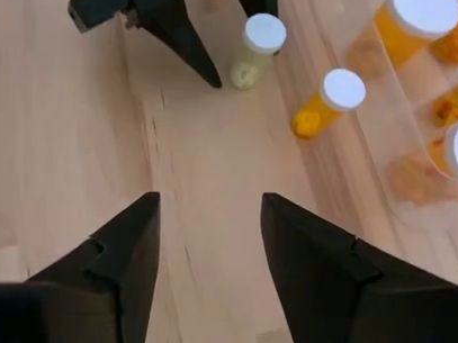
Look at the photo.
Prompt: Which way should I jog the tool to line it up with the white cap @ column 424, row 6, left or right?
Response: Going by the photo, right.

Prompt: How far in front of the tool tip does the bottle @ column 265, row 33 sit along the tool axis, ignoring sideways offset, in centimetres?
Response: Roughly 14.3 cm ahead of the tips.

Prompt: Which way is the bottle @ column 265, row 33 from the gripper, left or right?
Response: From what I can see, right.

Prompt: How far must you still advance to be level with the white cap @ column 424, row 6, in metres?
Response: Estimated 0.156 m.

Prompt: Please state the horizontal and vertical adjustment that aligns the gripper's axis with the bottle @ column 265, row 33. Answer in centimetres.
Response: You'd move 4.1 cm right and 4.0 cm up.

